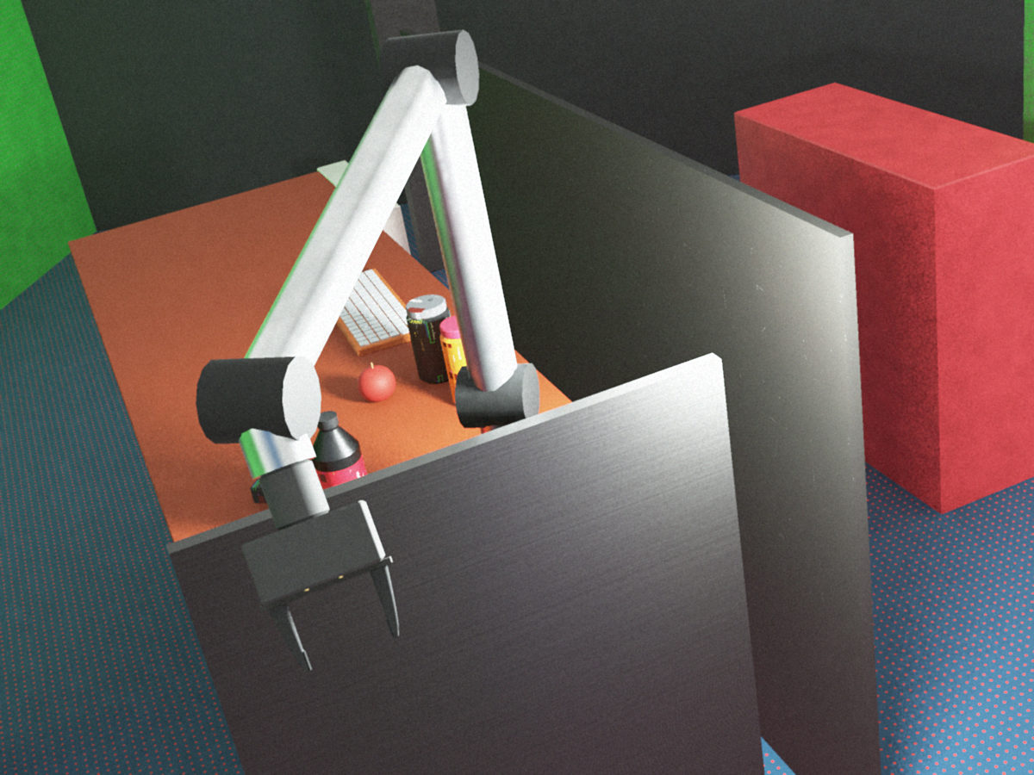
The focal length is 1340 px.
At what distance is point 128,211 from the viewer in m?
6.039

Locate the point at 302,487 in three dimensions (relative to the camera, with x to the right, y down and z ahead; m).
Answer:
(-0.203, 0.095, 1.269)

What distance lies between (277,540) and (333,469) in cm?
55.9

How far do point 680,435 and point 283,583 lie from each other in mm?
542

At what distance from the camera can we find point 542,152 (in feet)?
8.848

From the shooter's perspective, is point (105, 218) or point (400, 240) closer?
point (400, 240)

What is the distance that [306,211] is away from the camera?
3136 mm

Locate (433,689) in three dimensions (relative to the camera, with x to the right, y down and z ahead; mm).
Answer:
(-98, 357, 1587)

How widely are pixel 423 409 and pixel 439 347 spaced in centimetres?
11.0

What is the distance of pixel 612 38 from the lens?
5.226m

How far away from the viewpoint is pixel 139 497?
151.72 inches

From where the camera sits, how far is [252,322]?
259.6 cm

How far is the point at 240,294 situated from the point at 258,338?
147.1cm

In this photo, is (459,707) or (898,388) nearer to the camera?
(459,707)

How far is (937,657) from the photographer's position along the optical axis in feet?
8.920

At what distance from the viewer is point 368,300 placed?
100.57 inches

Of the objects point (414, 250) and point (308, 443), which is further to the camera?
point (414, 250)
